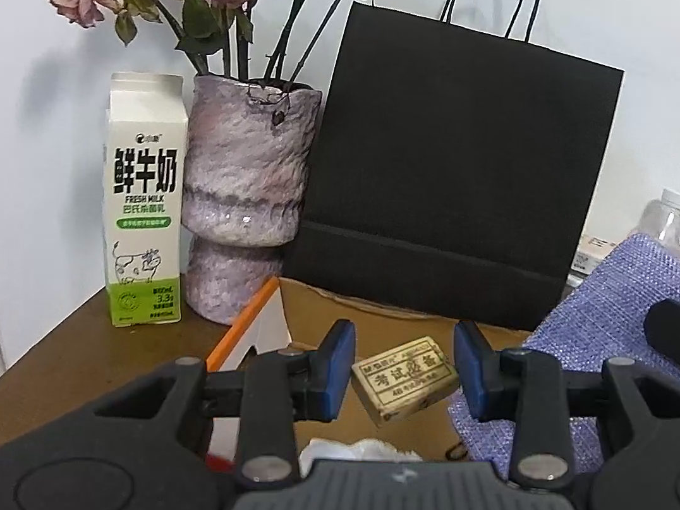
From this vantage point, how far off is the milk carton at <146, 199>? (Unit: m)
0.371 metres
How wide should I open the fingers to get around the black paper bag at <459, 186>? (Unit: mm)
253 millimetres
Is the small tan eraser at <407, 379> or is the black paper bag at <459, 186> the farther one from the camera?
the black paper bag
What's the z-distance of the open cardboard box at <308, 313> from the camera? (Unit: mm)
429 millimetres
